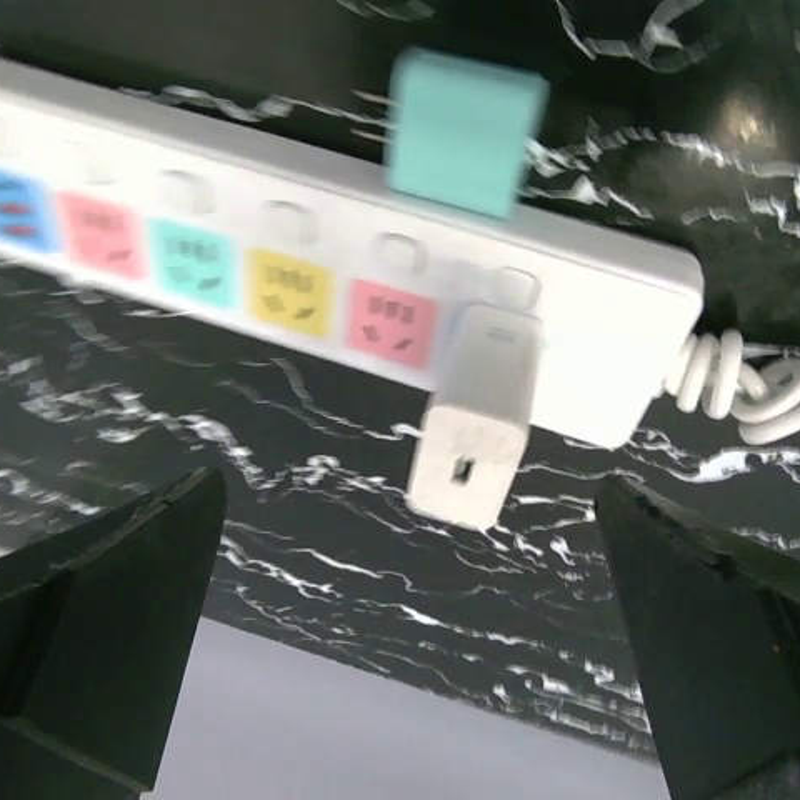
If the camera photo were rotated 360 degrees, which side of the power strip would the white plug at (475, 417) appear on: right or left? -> right
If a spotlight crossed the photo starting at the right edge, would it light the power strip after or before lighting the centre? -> after
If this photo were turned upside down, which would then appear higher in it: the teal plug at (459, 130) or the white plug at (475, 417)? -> the white plug
